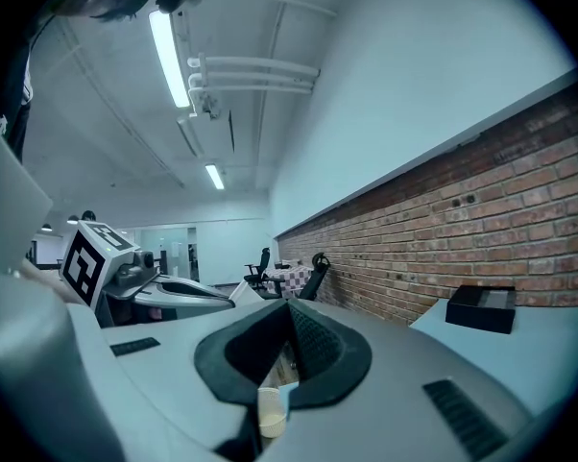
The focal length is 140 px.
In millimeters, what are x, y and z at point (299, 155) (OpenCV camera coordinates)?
(137, -1029, 1818)

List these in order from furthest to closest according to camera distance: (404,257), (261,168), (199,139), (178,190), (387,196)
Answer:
1. (178,190)
2. (261,168)
3. (199,139)
4. (387,196)
5. (404,257)

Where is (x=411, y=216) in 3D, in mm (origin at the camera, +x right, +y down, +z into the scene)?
(669, -76, 649)

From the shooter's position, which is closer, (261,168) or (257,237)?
(261,168)

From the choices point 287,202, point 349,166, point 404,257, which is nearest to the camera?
point 404,257

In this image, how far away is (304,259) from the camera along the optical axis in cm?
232.3

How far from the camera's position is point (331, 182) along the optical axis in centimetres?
117.1

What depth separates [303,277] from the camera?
6.295ft

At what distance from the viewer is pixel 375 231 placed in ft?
3.007

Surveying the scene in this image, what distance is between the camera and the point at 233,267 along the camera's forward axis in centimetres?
421.1

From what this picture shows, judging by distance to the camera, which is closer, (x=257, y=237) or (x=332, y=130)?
(x=332, y=130)

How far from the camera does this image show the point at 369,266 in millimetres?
991

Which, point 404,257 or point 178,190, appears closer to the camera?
point 404,257

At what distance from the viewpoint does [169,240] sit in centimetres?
389.2

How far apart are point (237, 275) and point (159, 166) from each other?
3.708 m

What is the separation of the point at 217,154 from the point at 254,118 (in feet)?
2.924

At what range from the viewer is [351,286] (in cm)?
119.8

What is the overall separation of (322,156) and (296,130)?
946mm

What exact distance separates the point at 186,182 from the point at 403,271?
5.193 meters

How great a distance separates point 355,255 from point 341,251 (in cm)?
20.8

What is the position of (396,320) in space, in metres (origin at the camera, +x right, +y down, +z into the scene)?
(0.696, 0.586, 0.730)

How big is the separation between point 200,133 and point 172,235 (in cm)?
373.5

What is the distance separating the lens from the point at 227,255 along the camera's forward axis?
13.787ft
